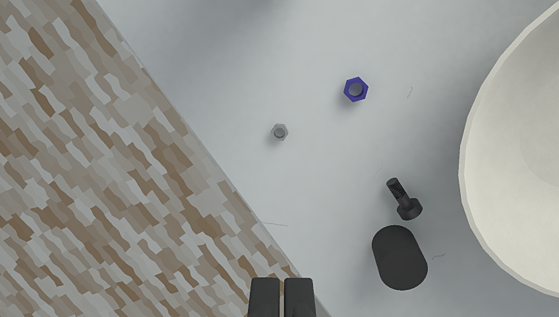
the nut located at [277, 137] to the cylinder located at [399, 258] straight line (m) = 0.11
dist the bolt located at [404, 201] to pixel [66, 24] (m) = 1.05
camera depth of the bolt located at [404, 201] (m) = 0.27
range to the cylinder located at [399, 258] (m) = 0.27
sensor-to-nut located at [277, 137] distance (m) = 0.27
